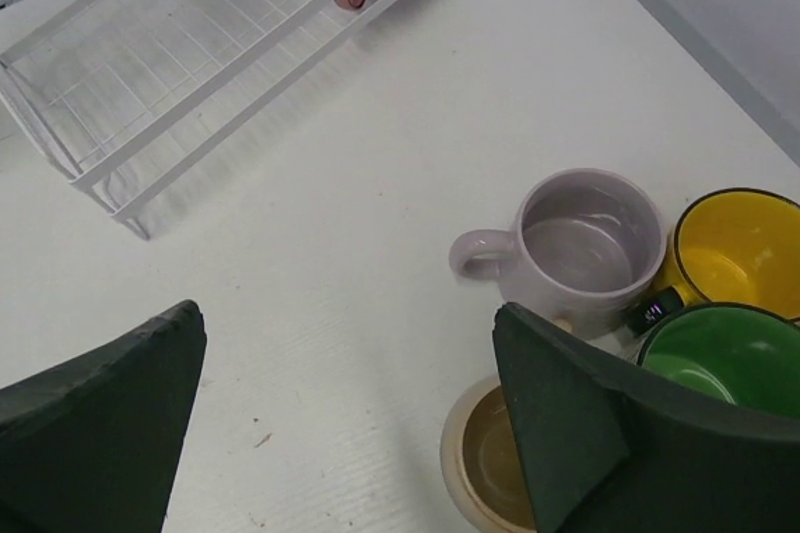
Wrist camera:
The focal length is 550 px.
[request] If arms enter from the left and right edges of the photo and the nearer arm always does the grasp, should the left arm take the yellow mug seen at (x=737, y=246)?
A) no
B) yes
[reply] A)
[request] Which way should the green mug seen at (x=730, y=358) slide to reach the nearer side edge of the photo, left or right?
A) left
B) right
[reply] B)
[request] Going left to right through the image, is the green mug seen at (x=730, y=358) the first of the green mug seen at (x=730, y=358) and the lilac mug seen at (x=590, y=246) you would count?
A) yes
B) no
[reply] B)
[request] If the image were cropped to keep only x >= width / 2, would the lilac mug seen at (x=590, y=246) be cut out?
A) yes
B) no
[reply] B)
